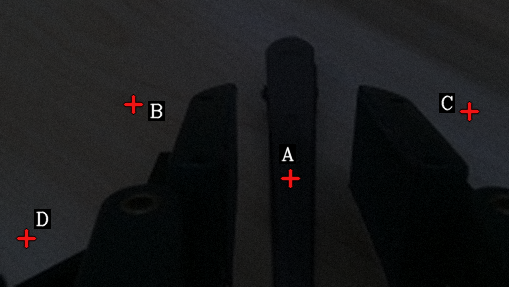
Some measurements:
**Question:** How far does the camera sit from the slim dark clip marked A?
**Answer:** About 11.8 centimetres.

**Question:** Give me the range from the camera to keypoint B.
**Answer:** About 13.5 centimetres.

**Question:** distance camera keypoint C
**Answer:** About 12.3 centimetres.

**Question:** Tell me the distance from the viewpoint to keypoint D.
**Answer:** About 12.5 centimetres.

